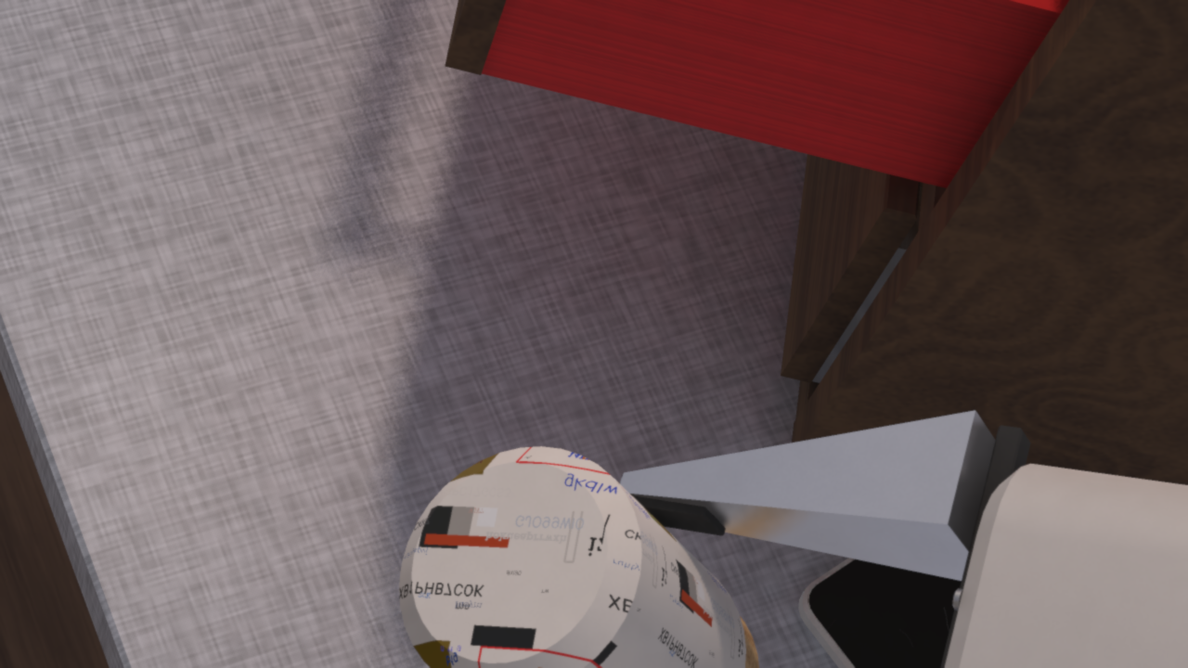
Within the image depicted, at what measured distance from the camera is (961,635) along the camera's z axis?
60.3 cm

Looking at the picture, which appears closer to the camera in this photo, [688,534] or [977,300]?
[977,300]

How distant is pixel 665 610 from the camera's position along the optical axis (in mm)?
629

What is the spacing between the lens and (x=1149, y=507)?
60.0cm

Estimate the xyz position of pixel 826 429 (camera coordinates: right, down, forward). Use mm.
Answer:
(85, 35, 1003)

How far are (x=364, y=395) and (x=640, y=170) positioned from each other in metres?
0.153

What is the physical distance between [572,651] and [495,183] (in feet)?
1.530

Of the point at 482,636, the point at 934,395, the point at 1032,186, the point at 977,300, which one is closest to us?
the point at 482,636

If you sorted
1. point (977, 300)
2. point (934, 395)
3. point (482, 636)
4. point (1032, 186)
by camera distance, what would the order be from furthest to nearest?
1. point (934, 395)
2. point (977, 300)
3. point (1032, 186)
4. point (482, 636)

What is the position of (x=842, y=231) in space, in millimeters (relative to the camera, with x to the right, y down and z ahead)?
(89, -37, 973)

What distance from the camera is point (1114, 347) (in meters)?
0.924

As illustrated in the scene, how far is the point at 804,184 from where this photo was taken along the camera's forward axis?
1064 millimetres

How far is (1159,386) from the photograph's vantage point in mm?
942

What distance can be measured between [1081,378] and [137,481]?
0.333m

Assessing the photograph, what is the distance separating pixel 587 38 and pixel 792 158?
24.9 cm

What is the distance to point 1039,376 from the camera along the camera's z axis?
94.8 centimetres

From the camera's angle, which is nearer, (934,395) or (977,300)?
(977,300)

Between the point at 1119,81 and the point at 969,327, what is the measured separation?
152 mm

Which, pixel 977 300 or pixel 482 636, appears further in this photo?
pixel 977 300

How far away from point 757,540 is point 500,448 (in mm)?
101

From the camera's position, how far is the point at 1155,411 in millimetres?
958

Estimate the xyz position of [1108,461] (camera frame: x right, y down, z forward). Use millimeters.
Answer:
(188, 47, 994)

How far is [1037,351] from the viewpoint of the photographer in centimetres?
93.3
